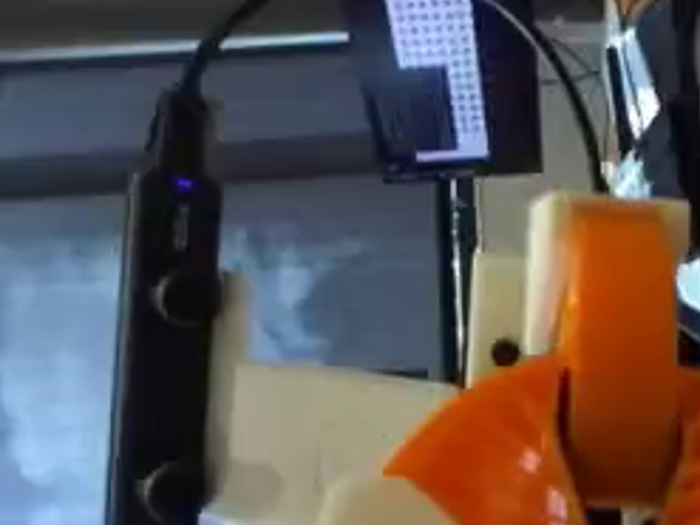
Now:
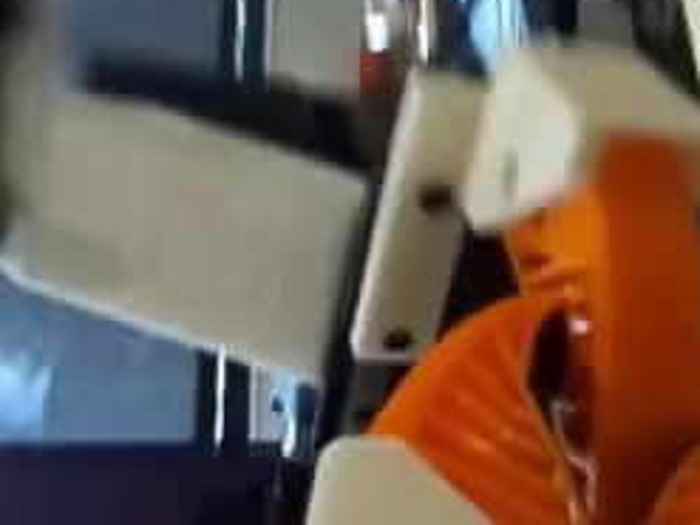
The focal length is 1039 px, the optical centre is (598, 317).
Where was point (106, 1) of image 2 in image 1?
[345, 284]
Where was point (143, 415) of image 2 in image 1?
out of view
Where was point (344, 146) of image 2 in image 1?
hidden
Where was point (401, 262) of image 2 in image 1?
out of view
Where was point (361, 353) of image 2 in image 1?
out of view
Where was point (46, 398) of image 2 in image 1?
out of view
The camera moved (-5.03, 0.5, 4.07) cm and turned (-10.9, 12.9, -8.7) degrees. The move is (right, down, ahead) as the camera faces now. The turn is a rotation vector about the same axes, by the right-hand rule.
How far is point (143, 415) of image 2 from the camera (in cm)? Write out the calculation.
Same point in image 1: out of view, so can't triangulate
Depth by eye: about 223.1 cm
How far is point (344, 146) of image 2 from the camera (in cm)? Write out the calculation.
Same point in image 1: hidden, so can't triangulate
Depth by eye: about 30.7 cm
